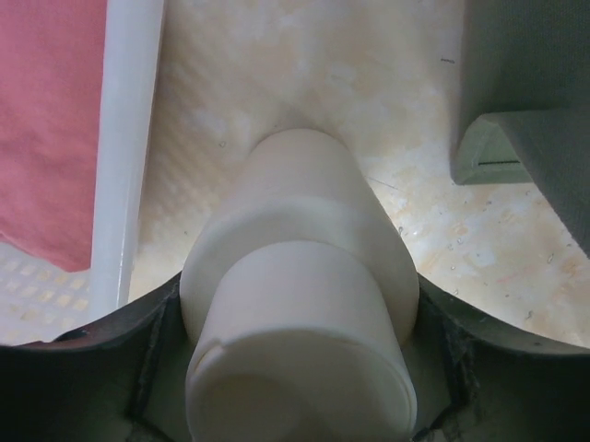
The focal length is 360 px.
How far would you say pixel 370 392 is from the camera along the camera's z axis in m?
0.069

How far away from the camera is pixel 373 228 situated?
97 millimetres

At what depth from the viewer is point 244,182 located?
12.0 cm

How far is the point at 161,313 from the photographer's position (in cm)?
8.9

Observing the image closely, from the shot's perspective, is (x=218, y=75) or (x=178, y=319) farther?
(x=218, y=75)

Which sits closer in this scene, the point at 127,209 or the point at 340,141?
the point at 127,209

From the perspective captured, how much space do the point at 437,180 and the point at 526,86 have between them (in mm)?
63

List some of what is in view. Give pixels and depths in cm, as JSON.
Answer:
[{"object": "cream bottle", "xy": [300, 276], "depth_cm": 7.8}, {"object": "tabletop", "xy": [480, 230], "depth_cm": 21.7}]

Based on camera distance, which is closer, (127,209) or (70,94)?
(127,209)

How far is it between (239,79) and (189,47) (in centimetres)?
3.0

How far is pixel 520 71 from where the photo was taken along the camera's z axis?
0.178 meters

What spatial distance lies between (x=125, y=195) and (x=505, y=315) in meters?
0.242

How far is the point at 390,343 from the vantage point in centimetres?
7.4

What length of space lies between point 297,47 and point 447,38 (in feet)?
0.246

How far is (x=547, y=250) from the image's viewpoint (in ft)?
0.719

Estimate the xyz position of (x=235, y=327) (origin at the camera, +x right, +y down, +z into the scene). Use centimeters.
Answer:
(-1.2, 2.0, 6.8)

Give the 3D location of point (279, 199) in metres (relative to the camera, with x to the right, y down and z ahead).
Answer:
(-0.005, -0.006, 0.094)

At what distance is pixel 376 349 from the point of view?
0.222 feet
